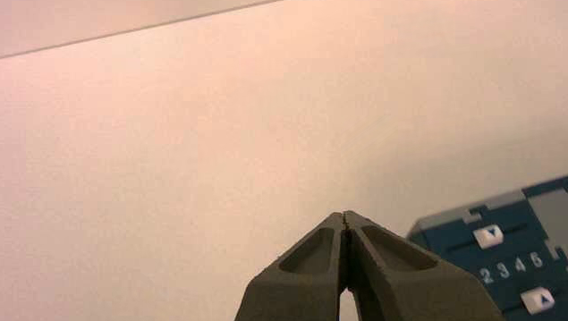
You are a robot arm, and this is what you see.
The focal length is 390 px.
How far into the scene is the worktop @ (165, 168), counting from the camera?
46.1 centimeters
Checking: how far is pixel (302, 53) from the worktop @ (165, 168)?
23.4 centimeters
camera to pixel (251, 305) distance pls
7.6 centimeters
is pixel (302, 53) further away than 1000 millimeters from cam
no
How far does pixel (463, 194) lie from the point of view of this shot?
41.2 centimeters
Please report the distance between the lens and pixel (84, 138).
49.2 centimeters
